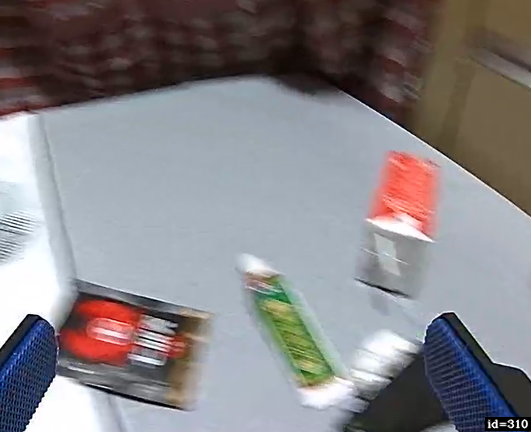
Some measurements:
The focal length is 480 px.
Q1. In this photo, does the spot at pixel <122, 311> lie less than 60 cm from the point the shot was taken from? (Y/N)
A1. Y

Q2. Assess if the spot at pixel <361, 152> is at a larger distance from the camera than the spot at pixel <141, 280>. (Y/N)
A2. Y

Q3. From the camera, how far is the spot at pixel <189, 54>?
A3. 61 cm

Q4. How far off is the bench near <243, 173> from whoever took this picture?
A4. 43 cm

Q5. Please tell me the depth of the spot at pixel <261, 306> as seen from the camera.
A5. 29 cm

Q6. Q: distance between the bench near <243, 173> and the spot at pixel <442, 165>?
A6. 21 cm

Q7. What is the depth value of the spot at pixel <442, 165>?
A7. 47 cm

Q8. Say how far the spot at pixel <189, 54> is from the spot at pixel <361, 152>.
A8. 28 cm

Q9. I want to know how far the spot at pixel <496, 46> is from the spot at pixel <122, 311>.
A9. 42 cm

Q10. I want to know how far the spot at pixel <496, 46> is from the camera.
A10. 43 cm

